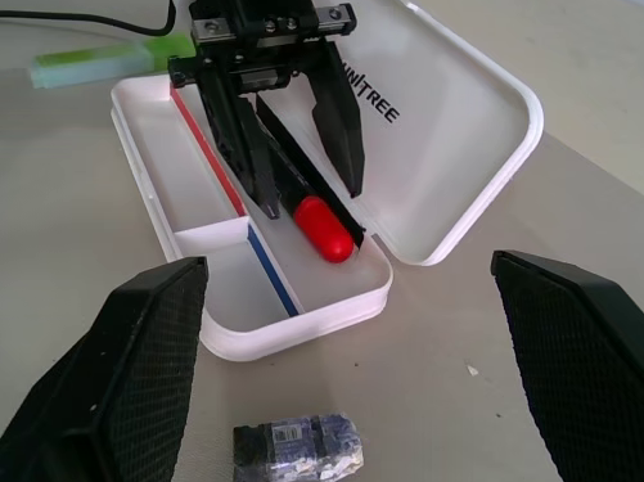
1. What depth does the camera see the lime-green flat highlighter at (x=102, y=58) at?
33.1 cm
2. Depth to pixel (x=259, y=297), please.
22.4 cm
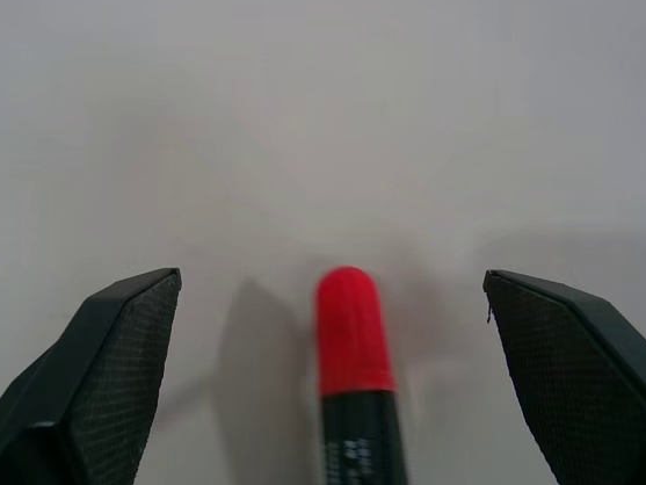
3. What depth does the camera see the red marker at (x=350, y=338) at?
10.3 cm
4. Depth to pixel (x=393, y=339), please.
11.3 cm
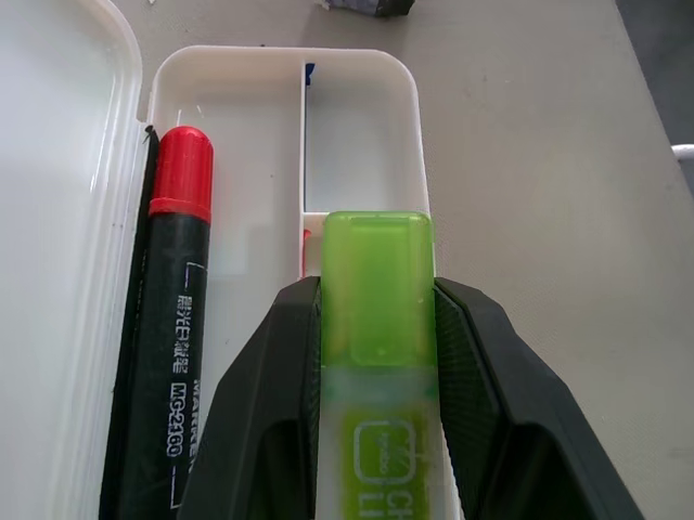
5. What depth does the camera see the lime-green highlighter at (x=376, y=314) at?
8.8 cm
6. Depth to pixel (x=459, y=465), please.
7.2 cm
